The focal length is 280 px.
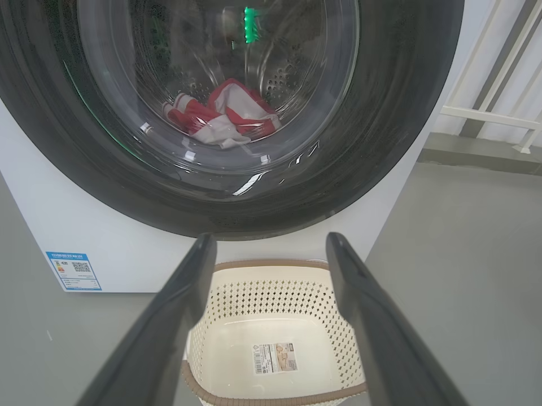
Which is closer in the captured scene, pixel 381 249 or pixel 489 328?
pixel 489 328

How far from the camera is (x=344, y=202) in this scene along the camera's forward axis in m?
0.381

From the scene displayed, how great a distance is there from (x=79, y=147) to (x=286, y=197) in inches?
10.30

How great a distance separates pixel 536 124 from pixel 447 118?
37.9 cm

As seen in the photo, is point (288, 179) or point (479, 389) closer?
point (288, 179)

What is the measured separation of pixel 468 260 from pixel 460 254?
0.026m

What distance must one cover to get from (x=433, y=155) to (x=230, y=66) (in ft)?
3.844

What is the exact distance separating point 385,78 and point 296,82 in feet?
0.491

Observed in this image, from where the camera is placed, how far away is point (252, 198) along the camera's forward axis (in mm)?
382

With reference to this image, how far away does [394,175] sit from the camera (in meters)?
0.428

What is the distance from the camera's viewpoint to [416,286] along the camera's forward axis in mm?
685

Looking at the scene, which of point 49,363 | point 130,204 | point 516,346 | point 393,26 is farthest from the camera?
point 516,346

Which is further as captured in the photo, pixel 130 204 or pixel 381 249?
pixel 381 249

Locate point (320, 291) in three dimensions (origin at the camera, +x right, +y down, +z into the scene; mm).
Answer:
(97, 176, 548)

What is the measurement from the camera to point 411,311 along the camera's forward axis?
0.624 meters

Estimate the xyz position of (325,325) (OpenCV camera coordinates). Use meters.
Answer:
(0.109, 0.246, 0.555)

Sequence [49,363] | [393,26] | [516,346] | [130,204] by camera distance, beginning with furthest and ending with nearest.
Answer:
[516,346]
[49,363]
[130,204]
[393,26]

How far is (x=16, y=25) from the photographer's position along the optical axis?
9.39 inches

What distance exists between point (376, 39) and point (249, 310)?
0.508 meters

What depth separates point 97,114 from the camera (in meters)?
0.313

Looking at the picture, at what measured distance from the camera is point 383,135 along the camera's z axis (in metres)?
0.327

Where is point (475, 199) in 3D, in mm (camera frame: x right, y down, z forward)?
(772, -13, 1029)

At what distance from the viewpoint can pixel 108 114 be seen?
0.324 metres
